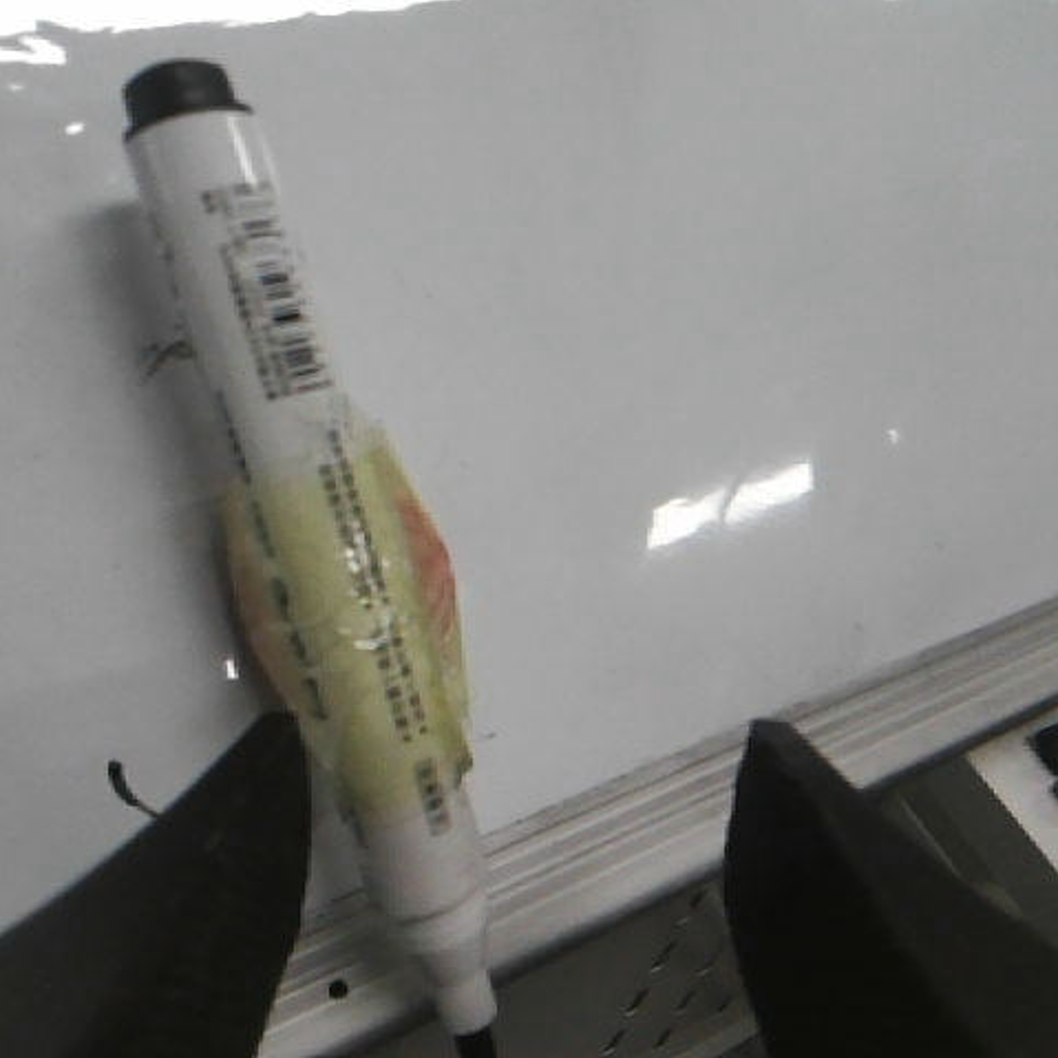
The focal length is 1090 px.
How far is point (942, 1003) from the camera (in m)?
0.068
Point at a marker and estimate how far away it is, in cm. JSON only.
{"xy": [343, 573], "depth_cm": 12.9}
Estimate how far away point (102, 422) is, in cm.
14.6
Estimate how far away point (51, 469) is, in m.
0.143
